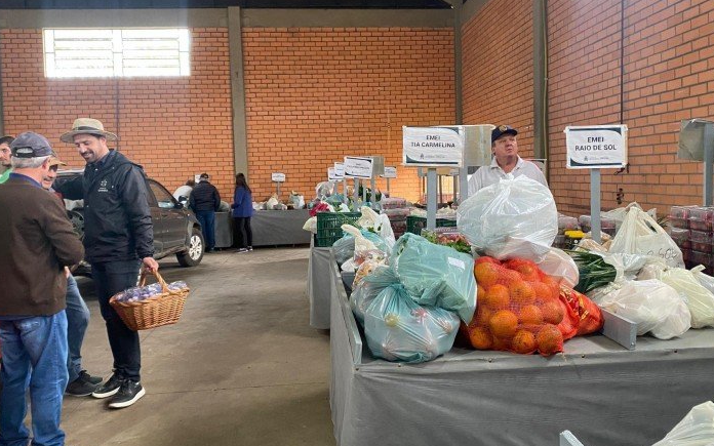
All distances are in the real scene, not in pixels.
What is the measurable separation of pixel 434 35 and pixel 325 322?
883 centimetres

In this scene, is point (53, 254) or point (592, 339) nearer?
point (592, 339)

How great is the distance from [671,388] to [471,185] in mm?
2449

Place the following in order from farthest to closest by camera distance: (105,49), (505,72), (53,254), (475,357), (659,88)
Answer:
(105,49) → (505,72) → (659,88) → (53,254) → (475,357)

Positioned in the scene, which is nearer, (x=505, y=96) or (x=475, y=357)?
(x=475, y=357)

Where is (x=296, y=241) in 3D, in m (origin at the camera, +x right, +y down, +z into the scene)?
(-1.22, 0.37, 11.33)

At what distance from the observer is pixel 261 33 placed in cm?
1184

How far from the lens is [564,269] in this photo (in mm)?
2114

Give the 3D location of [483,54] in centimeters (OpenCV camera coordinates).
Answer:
(238, -316, 1031)

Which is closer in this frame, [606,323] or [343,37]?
[606,323]

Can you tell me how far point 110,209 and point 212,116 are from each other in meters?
8.93

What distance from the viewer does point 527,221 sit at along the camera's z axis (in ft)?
6.62

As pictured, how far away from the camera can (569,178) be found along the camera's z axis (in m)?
6.95

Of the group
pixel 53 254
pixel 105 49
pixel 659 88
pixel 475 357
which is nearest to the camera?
pixel 475 357

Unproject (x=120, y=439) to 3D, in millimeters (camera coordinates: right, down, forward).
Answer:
(-1315, 1204, 3118)

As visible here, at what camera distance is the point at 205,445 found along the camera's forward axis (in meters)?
3.01

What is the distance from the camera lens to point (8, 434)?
285cm

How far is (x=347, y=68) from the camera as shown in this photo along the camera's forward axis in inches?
473

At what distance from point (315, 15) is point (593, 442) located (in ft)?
37.1

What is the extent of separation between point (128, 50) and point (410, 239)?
452 inches

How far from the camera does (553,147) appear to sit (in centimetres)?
742

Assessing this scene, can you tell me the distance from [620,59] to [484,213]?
463 cm

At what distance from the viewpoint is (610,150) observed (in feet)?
9.26
